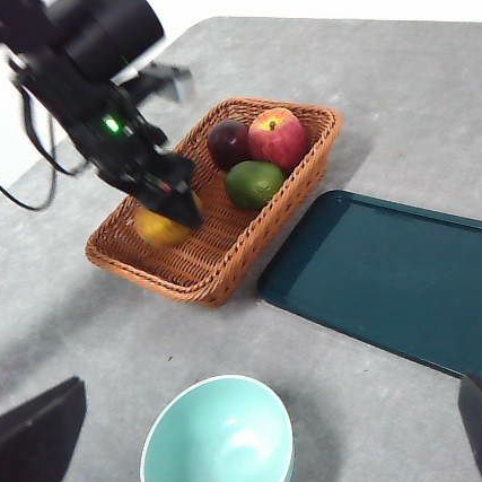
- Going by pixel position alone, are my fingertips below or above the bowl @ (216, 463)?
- above
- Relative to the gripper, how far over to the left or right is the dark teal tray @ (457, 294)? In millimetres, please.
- right by 167 mm
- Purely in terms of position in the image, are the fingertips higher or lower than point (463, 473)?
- higher
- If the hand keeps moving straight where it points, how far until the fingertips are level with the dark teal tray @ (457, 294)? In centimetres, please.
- 31.6 cm
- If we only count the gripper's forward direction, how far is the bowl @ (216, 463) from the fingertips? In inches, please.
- 9.3 in
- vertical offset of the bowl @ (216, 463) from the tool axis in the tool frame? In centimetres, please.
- down by 23.4 cm
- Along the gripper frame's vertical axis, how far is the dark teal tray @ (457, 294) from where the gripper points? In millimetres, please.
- down by 115 mm
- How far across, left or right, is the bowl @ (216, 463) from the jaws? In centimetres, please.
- left by 4.7 cm
